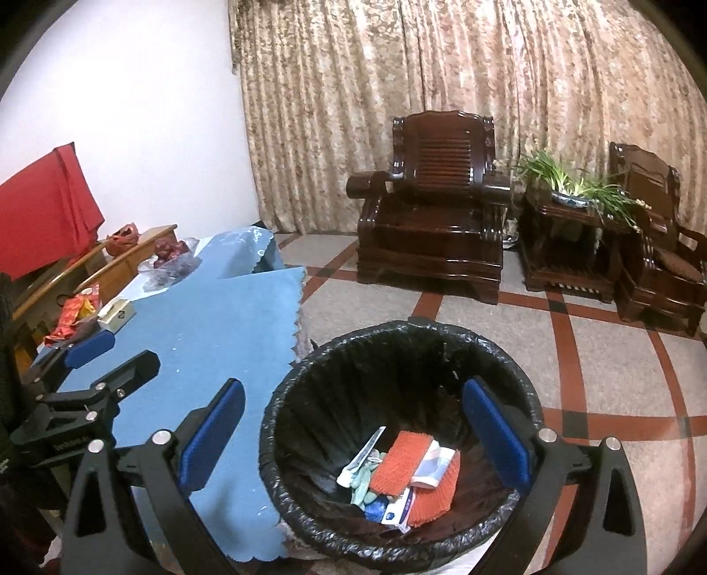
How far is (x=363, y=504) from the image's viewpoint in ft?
1.261

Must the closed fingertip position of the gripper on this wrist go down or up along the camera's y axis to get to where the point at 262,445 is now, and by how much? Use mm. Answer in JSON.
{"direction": "down", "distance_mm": 130}

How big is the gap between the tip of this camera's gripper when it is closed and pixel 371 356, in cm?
29.5

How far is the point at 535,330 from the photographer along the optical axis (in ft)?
3.477

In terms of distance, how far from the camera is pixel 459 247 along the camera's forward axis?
123.9 cm

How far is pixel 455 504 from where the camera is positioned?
12.28 inches

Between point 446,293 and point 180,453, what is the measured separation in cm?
145.9

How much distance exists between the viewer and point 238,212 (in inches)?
95.37

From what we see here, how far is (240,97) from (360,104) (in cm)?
135.0

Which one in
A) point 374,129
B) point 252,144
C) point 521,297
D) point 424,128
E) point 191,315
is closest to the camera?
point 191,315

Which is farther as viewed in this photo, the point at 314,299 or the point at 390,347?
the point at 314,299

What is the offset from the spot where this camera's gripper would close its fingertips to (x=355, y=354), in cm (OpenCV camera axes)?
(0.1, 4.3, 28.1)

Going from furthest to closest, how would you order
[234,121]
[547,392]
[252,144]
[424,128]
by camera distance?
1. [252,144]
2. [234,121]
3. [424,128]
4. [547,392]

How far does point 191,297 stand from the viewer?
0.664 metres

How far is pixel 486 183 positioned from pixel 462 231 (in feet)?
0.884

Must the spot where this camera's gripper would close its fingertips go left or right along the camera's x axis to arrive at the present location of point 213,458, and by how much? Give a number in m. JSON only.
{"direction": "left", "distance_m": 0.053}

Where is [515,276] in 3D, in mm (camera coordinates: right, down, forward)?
(992, -154, 1455)

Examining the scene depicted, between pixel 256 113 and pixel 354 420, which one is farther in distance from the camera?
pixel 256 113

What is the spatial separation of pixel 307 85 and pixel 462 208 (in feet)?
5.545

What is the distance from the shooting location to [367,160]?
2019 millimetres

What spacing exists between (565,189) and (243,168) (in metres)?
2.718

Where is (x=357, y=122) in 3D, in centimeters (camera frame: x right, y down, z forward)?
(2.7, -145.1, 185.6)

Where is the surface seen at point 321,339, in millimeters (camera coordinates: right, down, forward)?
(-151, 171, 1238)

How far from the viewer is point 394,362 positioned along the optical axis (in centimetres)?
42.6

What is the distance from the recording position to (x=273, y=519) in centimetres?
21.7

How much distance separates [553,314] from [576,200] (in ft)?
2.063

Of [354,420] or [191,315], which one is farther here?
[191,315]
